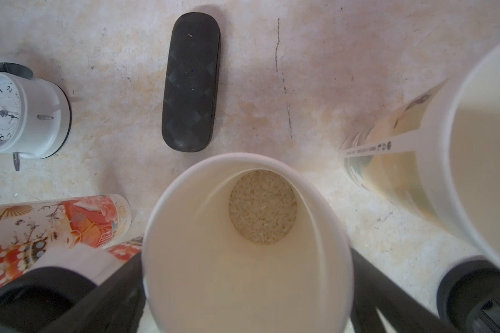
A gripper closing on the black oblong case needs an opening of about 6 cm.
The camera is separated from the black oblong case by 24 cm.
